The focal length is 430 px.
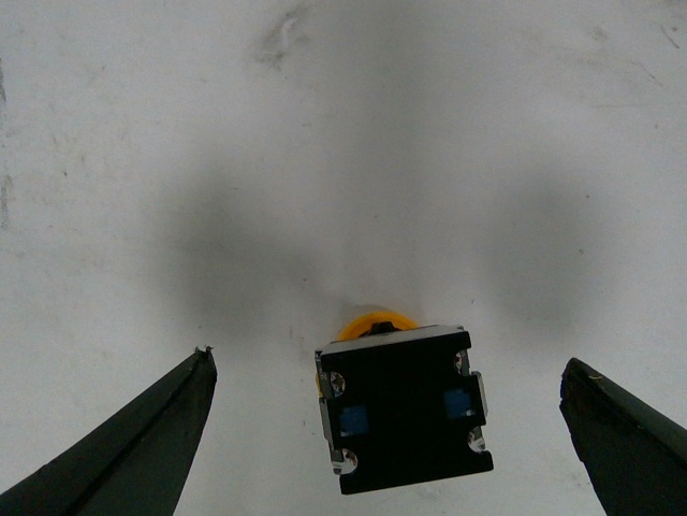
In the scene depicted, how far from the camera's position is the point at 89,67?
0.176 meters

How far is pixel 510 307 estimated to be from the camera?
0.540 ft

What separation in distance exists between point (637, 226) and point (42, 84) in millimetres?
248

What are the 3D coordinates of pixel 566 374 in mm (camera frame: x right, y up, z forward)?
(52, -26, 100)

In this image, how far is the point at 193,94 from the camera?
17.4 centimetres

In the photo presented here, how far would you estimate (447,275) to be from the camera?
166 mm

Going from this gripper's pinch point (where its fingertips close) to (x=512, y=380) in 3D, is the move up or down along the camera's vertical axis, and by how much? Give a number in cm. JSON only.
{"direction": "down", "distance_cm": 2.3}

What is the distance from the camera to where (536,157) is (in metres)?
0.171

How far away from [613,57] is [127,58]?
7.92 inches

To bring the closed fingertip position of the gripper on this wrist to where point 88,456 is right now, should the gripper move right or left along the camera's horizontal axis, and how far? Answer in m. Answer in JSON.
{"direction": "left", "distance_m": 0.049}

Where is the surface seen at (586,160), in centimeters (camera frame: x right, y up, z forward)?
(9.7, 4.1, 17.0)

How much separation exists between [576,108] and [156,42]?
175 mm

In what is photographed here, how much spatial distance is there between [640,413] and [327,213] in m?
0.119

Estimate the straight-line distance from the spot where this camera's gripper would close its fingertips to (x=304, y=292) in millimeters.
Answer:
70

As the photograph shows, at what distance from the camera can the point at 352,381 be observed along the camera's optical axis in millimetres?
92

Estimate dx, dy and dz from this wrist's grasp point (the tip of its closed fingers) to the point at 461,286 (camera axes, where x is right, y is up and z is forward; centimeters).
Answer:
(3.6, 1.3, 6.4)

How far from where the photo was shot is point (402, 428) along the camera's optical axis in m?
0.091

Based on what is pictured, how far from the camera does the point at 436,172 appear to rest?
0.170 meters

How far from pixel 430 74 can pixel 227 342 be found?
135mm

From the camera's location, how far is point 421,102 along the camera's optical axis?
0.568 ft

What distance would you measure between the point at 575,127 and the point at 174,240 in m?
0.167

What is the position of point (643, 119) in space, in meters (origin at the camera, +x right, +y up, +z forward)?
(0.121, 0.058, 0.172)
